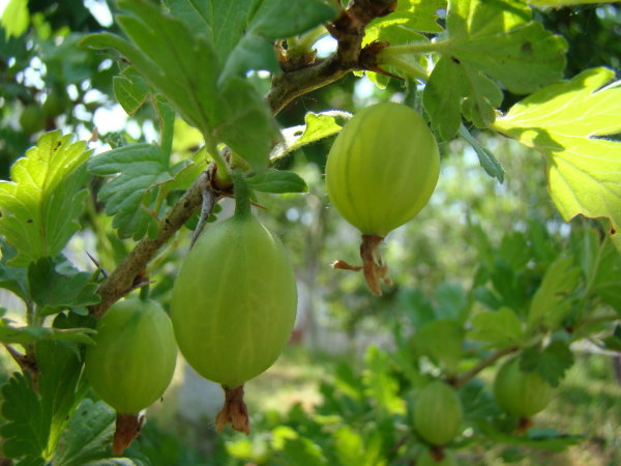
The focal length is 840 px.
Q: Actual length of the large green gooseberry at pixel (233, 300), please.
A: In real life, the large green gooseberry at pixel (233, 300) is about 2.3 centimetres long.
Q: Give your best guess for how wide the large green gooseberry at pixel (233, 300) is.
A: Measured across, the large green gooseberry at pixel (233, 300) comes to 1.6 centimetres.
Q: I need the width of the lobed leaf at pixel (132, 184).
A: The lobed leaf at pixel (132, 184) is approximately 1.5 centimetres in width.
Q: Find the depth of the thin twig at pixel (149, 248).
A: In camera coordinates, the thin twig at pixel (149, 248) has a depth of 12.8 centimetres.
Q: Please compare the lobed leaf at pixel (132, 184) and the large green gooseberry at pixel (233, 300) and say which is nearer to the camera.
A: Comparing how far the lobed leaf at pixel (132, 184) and the large green gooseberry at pixel (233, 300) are from the camera, the nearer is the large green gooseberry.
